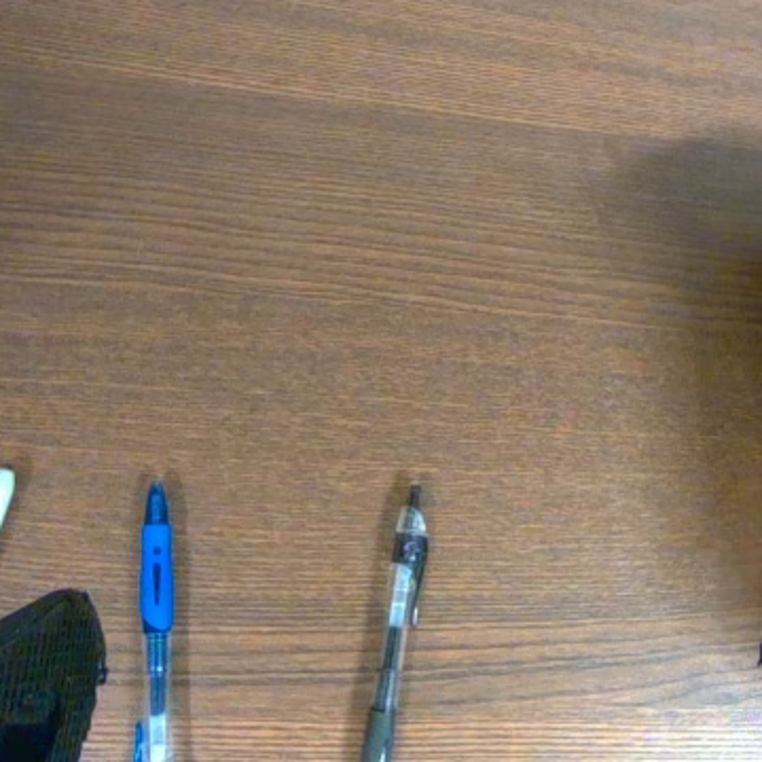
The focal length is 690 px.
The left-right offset of the dark pen located at (411, 530) with respect to the end effector is thirteen millimetres to the left.
With the gripper as reference, the blue pen located at (157, 553) sits to the left.
The forward offset of the dark pen located at (411, 530) from the gripper's fingertips along the gripper's axis is one hundred fifty-nine millimetres.
